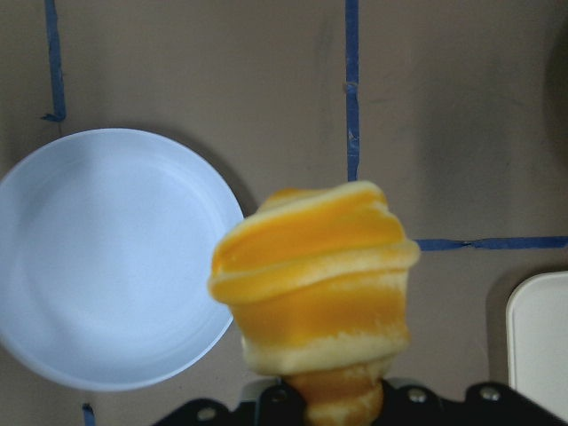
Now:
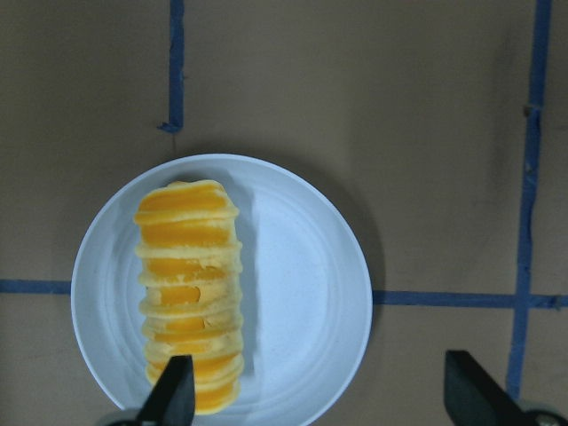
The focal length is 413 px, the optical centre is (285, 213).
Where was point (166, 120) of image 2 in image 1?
[51, 112]
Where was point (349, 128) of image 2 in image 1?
[201, 110]
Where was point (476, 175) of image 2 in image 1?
[308, 144]
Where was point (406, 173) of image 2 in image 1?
[252, 146]
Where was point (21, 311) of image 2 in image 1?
out of view
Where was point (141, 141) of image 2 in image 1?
[33, 131]
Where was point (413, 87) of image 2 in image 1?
[251, 73]
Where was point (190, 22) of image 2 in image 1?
[63, 28]
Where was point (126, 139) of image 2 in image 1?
[20, 130]
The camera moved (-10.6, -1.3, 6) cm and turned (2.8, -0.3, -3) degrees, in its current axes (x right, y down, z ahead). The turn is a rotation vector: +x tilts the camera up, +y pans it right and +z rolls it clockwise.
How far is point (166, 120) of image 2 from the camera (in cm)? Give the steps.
Same point in image 1: (51, 112)
Lens distortion: small
With the camera's turn undone = (51, 112) rotated by (-2.8, 0.3, 3) degrees = (61, 122)
Disparity in x = 61 − 166 = -105 px
Pixels from centre = 61 − 285 = -224 px
Depth = (focal length × move right − pixels from centre × move ahead) ÷ disparity = (413 × (-10.6) − (-224) × 6) ÷ (-105) = (-4377.8 − (-1344)) ÷ (-105) = -3033.8 ÷ (-105) = 28.9 cm
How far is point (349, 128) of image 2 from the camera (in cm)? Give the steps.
Same point in image 1: (201, 110)
Lens distortion: small
With the camera's turn undone = (201, 110) rotated by (-2.8, 0.3, 3) degrees = (209, 127)
Disparity in x = 209 − 349 = -140 px
Pixels from centre = 209 − 285 = -76 px
Depth = (focal length × move right − pixels from centre × move ahead) ÷ disparity = (413 × (-10.6) − (-76) × 6) ÷ (-140) = (-4377.8 − (-456)) ÷ (-140) = -3921.8 ÷ (-140) = 28.0 cm
